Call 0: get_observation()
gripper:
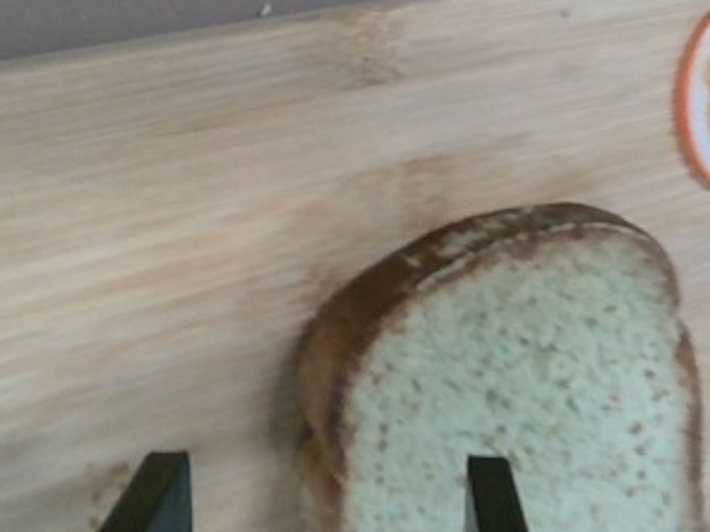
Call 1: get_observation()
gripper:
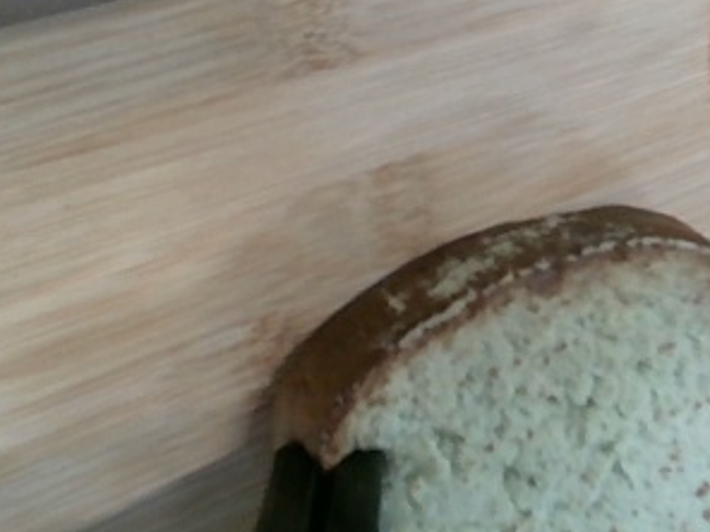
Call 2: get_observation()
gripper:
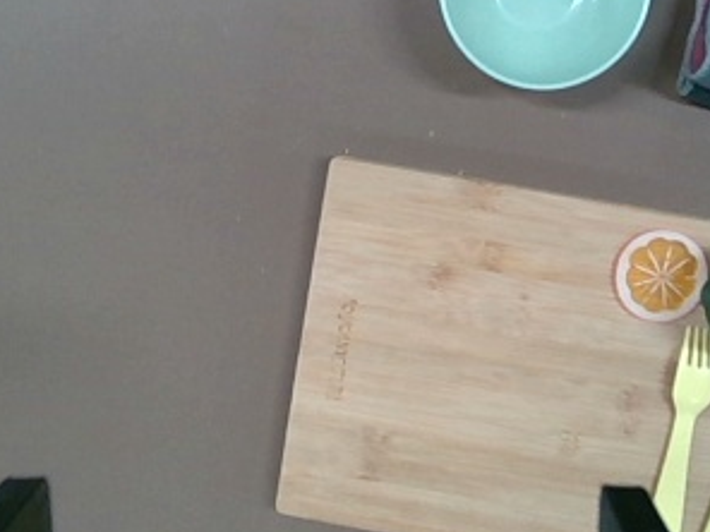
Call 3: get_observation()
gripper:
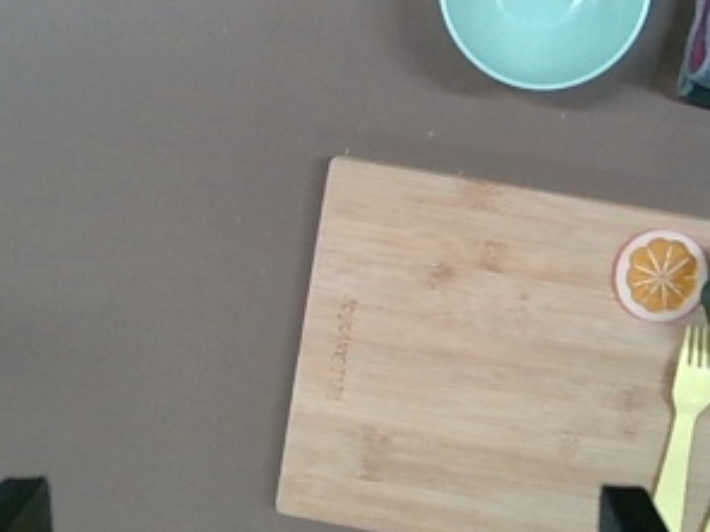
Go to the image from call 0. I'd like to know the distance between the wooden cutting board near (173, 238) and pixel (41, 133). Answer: 3.4 cm
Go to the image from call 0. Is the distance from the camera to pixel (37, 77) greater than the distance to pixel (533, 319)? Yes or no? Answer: no
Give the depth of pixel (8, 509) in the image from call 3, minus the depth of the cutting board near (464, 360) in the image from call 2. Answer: -45.0 cm
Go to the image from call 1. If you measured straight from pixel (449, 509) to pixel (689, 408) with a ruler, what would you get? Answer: 5.3 cm
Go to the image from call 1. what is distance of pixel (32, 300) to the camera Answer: 14.2 cm
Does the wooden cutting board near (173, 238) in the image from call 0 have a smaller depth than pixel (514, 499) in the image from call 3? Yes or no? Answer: yes
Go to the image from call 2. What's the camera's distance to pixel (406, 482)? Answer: 61.5 cm
